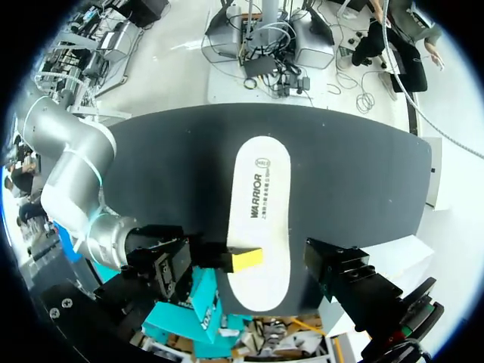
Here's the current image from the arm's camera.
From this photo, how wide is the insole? Roughly 71 mm.
